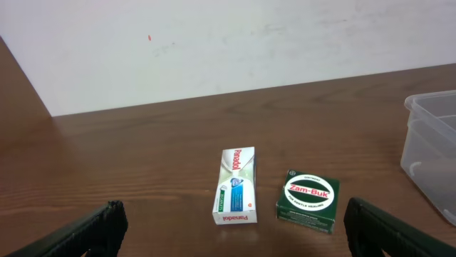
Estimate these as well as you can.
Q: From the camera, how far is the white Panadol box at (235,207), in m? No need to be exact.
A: 0.27 m
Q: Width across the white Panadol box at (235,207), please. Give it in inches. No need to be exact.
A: 2 in
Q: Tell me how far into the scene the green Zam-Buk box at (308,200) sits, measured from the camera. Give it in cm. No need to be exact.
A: 26 cm
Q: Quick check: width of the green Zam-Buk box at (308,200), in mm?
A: 60 mm
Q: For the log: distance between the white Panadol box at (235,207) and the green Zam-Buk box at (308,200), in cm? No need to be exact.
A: 8 cm
